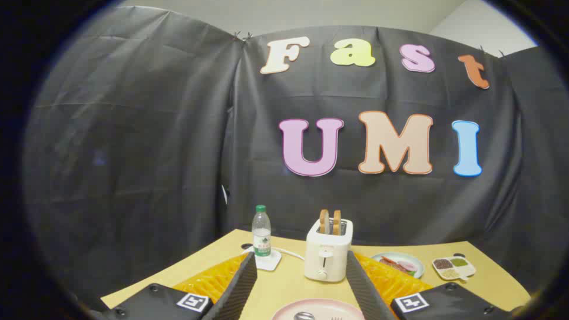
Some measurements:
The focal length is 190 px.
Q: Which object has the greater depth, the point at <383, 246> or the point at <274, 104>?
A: the point at <274, 104>
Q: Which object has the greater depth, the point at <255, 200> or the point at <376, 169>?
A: the point at <255, 200>
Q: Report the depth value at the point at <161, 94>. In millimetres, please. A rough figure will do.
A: ~697 millimetres
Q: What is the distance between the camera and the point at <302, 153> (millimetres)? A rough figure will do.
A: ~901 millimetres
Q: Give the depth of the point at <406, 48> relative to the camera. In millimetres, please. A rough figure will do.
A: ~714 millimetres
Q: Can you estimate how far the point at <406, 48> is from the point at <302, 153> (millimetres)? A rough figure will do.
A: ~900 millimetres
